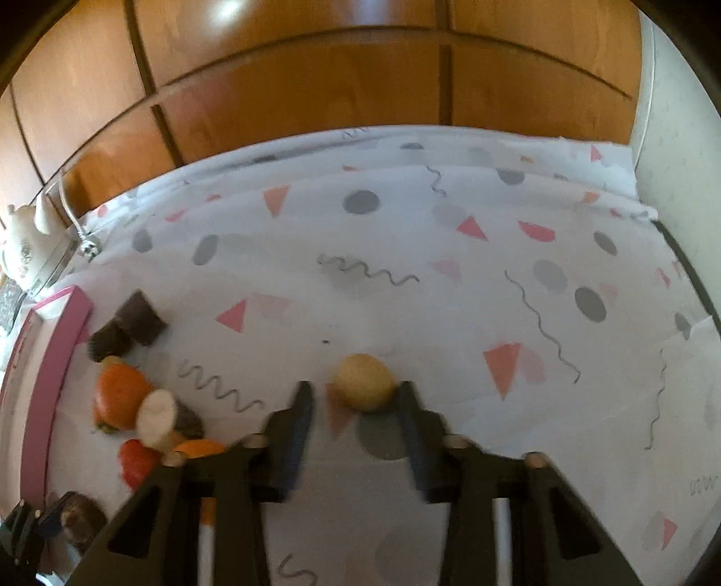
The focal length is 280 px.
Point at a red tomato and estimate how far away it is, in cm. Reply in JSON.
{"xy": [139, 456], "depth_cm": 9.2}
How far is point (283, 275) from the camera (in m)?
0.18
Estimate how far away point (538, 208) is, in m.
0.20
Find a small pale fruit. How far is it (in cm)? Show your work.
Location: (364, 381)
Opposite edges: (336, 371), (393, 395)
Span in pixels = √((393 - 336)² + (395 - 371)²) = 62 px
Real span ≈ 2.7 cm
Distance from the camera = focal length · real span / span in pixels = 280 · 2.7 / 62 = 12.2 cm
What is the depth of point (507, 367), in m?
0.13
